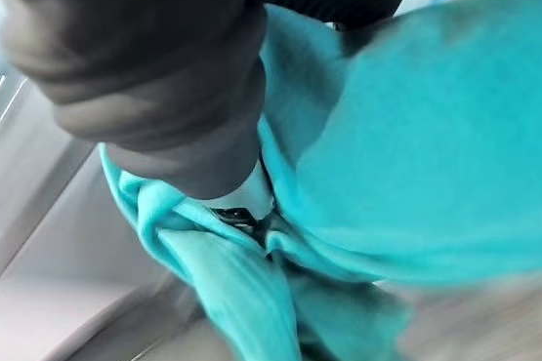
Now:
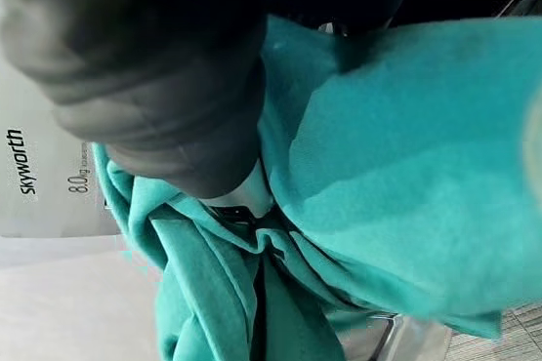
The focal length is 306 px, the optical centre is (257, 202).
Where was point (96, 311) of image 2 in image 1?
out of view
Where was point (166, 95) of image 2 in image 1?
on the gripper
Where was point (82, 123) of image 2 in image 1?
on the gripper
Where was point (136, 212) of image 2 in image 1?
on the gripper
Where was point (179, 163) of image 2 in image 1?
on the gripper
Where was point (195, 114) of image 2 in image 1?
on the gripper
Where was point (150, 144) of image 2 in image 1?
on the gripper
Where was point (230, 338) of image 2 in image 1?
moved
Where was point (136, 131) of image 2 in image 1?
on the gripper
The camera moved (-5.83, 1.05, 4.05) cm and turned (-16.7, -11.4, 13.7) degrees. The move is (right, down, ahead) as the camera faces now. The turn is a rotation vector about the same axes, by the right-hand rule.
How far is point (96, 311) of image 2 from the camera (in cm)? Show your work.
In image 1: out of view, so can't triangulate
Depth by eye ≈ 91.4 cm
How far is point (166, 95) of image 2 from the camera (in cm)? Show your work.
In image 1: it moves with the camera, so can't triangulate
Depth by eye ≈ 6.1 cm
